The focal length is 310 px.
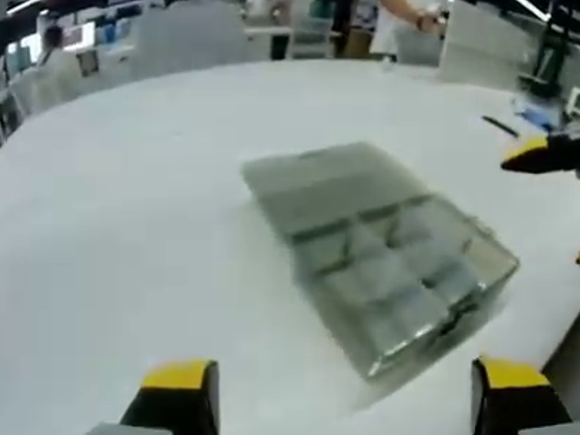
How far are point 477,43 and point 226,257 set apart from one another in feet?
4.262

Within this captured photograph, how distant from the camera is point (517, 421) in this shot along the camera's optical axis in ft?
0.164

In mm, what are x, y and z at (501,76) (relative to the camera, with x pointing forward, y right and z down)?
(1105, 989, -714)

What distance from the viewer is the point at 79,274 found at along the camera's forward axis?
0.836ft

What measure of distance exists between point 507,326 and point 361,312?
0.499 feet

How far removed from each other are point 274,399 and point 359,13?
14.185 ft

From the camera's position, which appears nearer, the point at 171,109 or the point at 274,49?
the point at 171,109

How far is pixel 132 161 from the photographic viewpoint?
430 mm

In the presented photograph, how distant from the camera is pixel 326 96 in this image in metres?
0.685

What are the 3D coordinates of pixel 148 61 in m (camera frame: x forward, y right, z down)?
(0.936, -0.544, -0.572)

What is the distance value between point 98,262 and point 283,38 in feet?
9.682

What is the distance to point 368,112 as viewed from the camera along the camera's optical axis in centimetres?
61.0

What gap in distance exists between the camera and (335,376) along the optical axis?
18.9 centimetres

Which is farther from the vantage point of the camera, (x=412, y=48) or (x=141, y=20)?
(x=412, y=48)

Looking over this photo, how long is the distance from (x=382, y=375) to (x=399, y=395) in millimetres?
20

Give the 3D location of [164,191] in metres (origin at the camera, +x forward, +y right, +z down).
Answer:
(0.364, -0.160, -0.034)

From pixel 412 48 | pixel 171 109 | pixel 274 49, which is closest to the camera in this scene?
pixel 171 109

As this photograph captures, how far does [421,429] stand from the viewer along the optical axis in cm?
15.1

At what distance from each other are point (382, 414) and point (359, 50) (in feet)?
12.431

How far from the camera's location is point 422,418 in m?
0.157

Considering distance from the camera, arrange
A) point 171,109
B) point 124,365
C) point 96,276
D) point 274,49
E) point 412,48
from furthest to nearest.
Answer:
point 274,49, point 412,48, point 171,109, point 96,276, point 124,365

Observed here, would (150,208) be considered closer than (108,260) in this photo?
No

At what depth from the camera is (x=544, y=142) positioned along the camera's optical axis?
0.175m
